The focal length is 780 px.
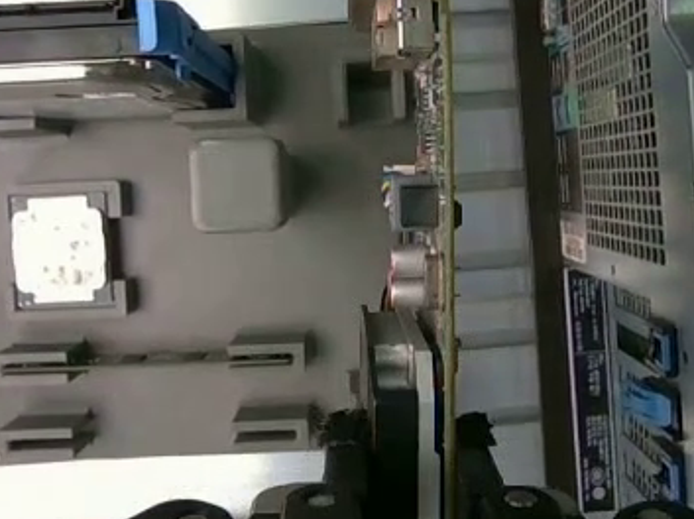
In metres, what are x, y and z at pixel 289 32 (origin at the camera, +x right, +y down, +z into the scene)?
(-0.028, -0.111, 0.371)

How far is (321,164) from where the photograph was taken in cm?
37.6

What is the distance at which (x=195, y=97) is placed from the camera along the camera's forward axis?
30.4 centimetres

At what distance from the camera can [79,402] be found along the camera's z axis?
0.39 m

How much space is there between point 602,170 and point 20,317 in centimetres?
27.2

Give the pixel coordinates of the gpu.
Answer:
(427, 223)

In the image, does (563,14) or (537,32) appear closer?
(563,14)

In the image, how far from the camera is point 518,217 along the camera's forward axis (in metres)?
0.38

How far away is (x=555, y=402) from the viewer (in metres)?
0.37

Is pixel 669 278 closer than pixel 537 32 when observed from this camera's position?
Yes

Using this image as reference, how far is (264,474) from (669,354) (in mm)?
227

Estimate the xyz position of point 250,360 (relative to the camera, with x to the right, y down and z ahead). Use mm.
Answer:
(-44, 46, 362)

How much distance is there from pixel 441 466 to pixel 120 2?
16.3 centimetres

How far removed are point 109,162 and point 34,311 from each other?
7.9cm

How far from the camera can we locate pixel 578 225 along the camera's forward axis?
13.21 inches

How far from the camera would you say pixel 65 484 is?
402 mm

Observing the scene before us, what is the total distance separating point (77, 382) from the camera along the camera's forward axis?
1.273ft

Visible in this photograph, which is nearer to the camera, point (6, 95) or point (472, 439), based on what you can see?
point (472, 439)
